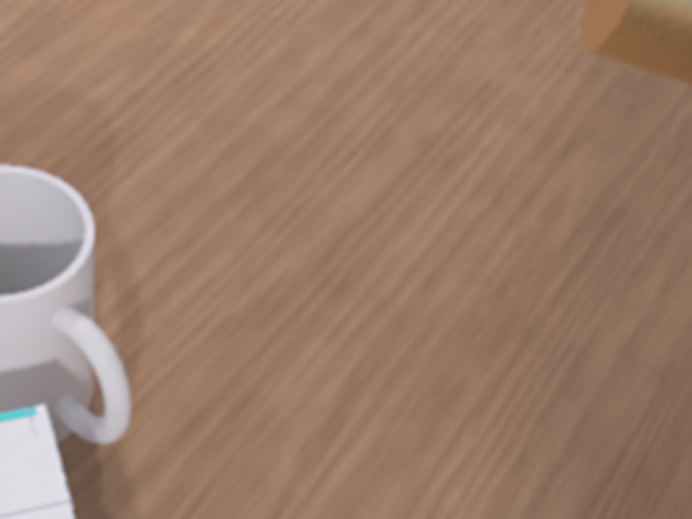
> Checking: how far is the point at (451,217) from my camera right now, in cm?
approximately 65.2 cm
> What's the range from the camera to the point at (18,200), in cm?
approximately 50.1 cm
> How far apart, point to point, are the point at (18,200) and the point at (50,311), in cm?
approximately 6.4 cm
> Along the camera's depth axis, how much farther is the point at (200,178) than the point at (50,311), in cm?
approximately 18.5 cm
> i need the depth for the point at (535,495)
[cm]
approximately 54.6 cm
